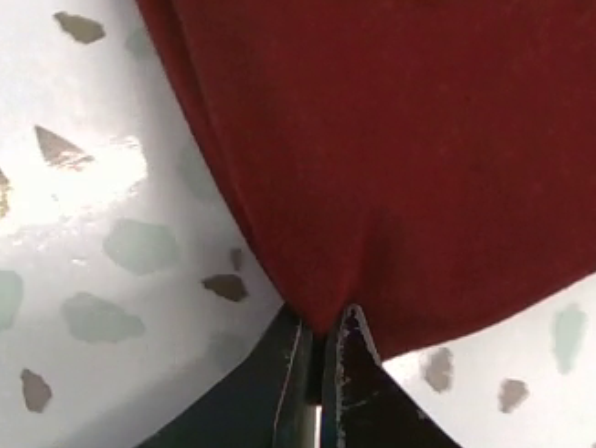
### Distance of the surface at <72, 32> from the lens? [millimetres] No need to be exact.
157 mm

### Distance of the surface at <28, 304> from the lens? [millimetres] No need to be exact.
148 mm

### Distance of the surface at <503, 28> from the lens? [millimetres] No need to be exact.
188 mm

